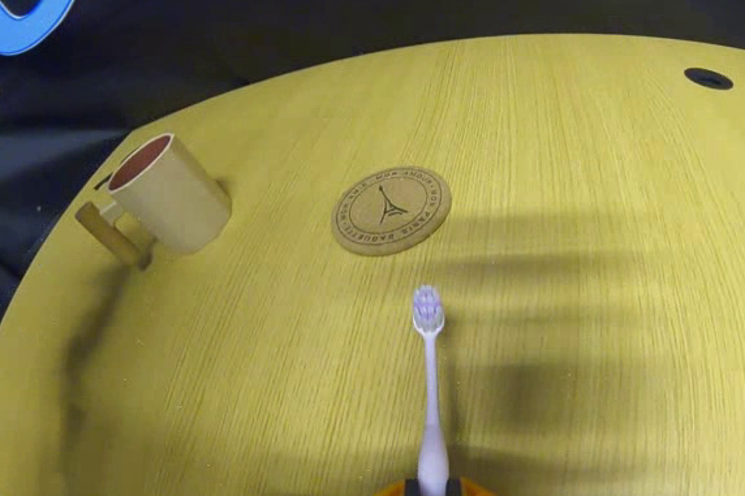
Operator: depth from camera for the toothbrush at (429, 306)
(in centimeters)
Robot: Roughly 19.5 centimeters from the viewpoint.
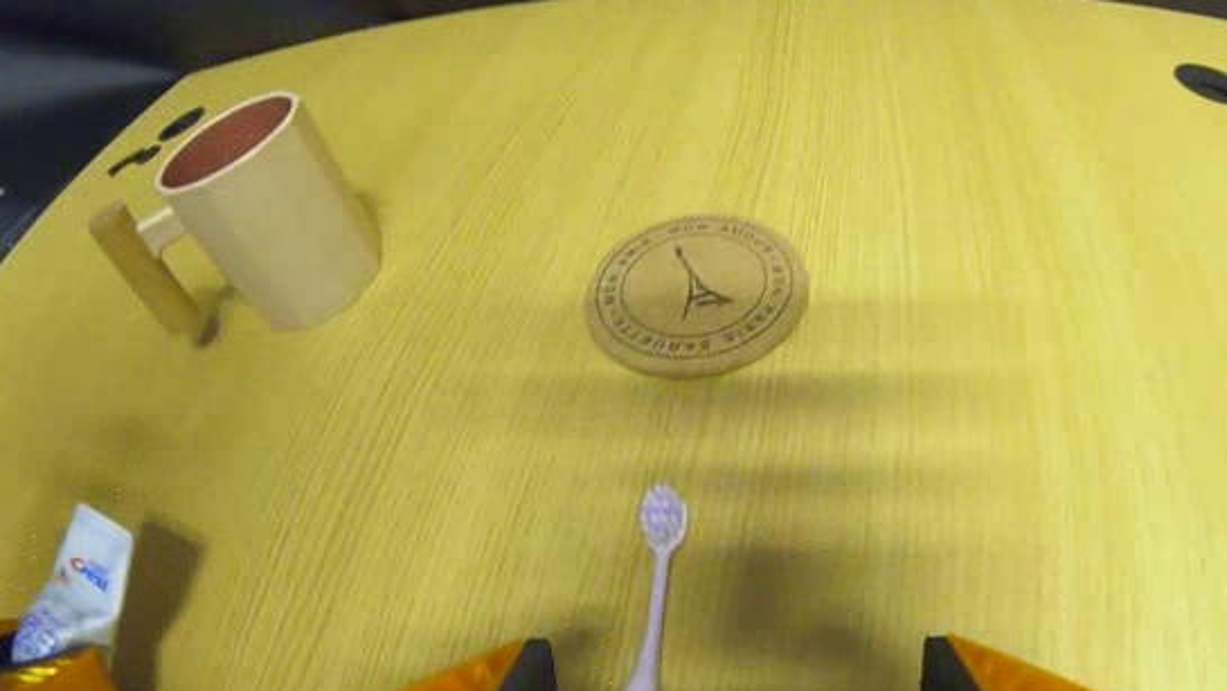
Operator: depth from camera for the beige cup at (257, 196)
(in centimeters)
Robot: Roughly 26.0 centimeters from the viewpoint.
